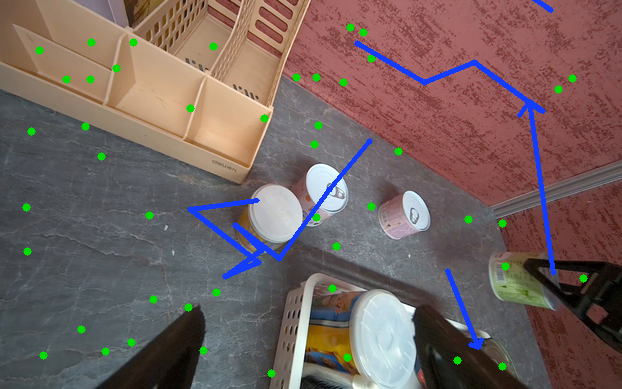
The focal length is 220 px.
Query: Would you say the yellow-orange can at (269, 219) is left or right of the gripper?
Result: left
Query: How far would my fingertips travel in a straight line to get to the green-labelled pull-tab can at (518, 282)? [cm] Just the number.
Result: 38.8
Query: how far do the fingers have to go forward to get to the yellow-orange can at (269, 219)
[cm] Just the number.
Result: 14.3
